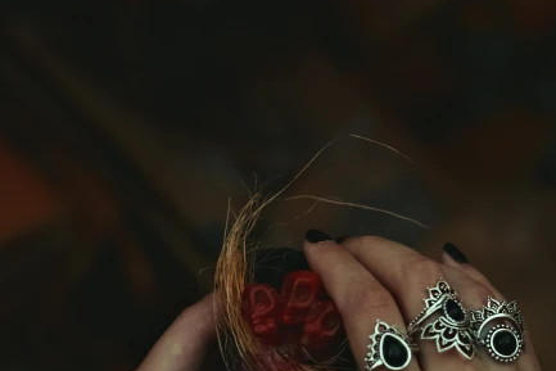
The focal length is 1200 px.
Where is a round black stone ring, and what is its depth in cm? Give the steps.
Position in the image: (498, 330)
Opposite edges: (488, 298), (511, 361)
Size in pixels = √((511 − 488)² + (361 − 298)²) = 67 px
True size ≈ 2.5 cm
Distance from the camera = focal length × true size / size in pixels = 1200 × 2.5 / 67 = 44.8 cm
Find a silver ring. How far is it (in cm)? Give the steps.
Position in the image: (444, 322)
Opposite edges: (428, 289), (468, 358)
Size in pixels = √((468 − 428)² + (358 − 289)²) = 80 px
True size ≈ 3.0 cm
Distance from the camera = focal length × true size / size in pixels = 1200 × 3.0 / 80 = 45.0 cm
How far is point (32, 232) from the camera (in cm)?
49.5
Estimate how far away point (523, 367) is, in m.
0.459
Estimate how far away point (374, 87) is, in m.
0.562
